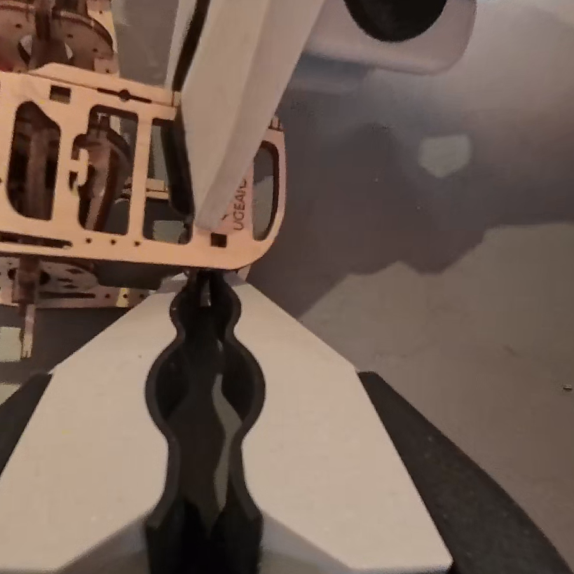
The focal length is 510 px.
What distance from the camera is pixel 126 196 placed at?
0.126 metres

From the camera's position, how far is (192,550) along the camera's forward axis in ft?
0.429

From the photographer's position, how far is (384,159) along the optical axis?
0.194m

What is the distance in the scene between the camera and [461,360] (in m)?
0.171

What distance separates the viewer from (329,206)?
0.181m

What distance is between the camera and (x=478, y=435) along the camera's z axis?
162 mm

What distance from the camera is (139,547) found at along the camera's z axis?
6.3 cm

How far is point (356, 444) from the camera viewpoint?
8.3cm
